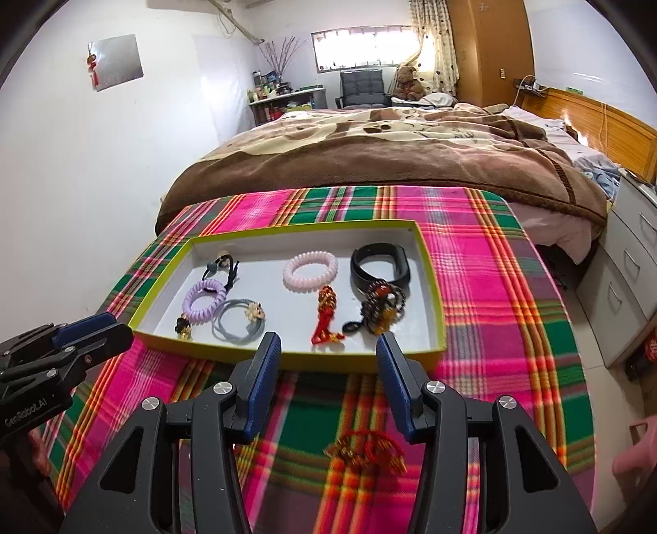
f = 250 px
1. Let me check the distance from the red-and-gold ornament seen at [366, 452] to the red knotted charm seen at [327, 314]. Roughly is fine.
11 centimeters
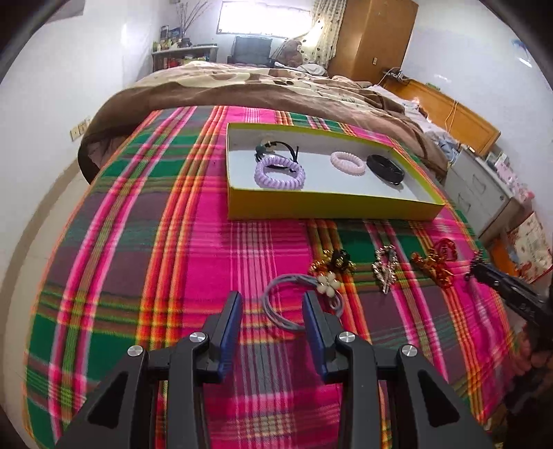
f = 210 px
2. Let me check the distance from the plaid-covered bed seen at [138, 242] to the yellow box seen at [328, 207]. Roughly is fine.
17 centimeters
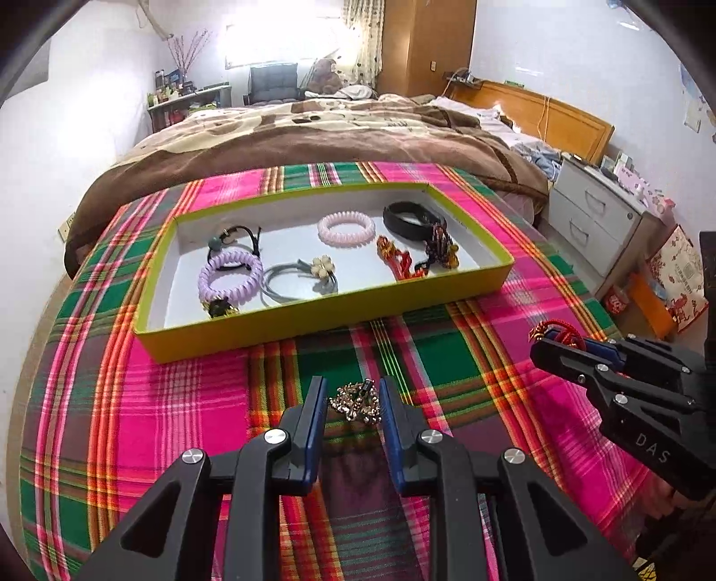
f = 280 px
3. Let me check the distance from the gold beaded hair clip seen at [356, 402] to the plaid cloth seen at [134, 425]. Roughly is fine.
14 centimeters
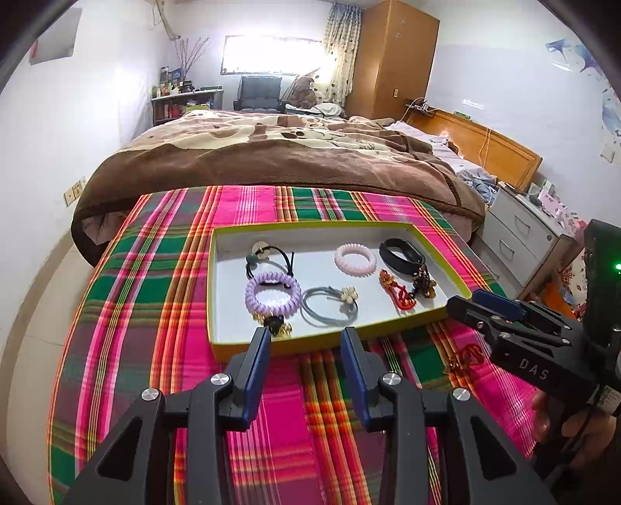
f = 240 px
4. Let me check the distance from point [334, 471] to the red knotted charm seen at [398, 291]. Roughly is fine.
20 centimeters
